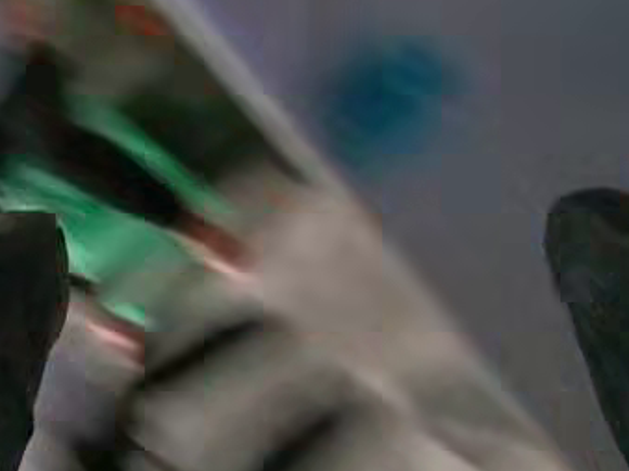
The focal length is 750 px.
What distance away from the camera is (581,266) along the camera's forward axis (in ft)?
0.300

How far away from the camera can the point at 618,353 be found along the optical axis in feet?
0.285

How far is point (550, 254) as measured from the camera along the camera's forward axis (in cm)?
10.7

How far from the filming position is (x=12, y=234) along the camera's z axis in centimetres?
8.8

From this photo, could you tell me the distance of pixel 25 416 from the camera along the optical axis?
0.275 feet
